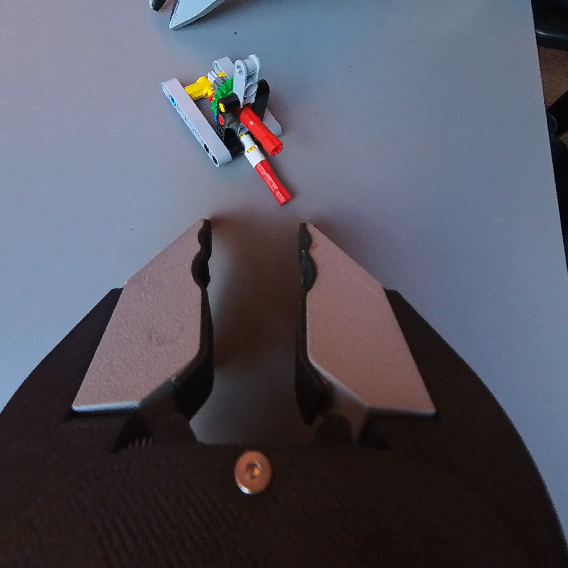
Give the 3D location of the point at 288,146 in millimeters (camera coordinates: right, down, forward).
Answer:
(2, -77, 166)

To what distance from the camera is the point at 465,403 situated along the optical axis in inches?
2.76

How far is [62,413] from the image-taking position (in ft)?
0.199

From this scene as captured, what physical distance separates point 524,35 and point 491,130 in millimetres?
92

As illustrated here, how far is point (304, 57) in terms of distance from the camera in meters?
0.178

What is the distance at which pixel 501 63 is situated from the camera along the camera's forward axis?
0.211 m

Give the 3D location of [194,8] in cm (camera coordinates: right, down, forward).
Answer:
(-4.9, -14.9, 15.0)

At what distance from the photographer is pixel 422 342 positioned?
0.082 meters

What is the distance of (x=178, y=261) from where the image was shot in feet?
0.332

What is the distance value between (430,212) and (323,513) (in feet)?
0.548

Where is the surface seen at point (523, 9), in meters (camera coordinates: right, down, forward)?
(0.173, -0.201, 0.225)

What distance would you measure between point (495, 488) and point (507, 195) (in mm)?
186

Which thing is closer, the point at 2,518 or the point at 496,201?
the point at 2,518

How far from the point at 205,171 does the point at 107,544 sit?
0.145 metres

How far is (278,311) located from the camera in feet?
0.496

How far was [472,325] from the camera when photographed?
17.3 cm

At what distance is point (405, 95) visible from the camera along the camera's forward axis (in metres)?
0.189

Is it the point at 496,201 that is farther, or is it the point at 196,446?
the point at 496,201

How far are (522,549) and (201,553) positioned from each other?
0.151 feet

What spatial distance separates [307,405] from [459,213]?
15.6cm
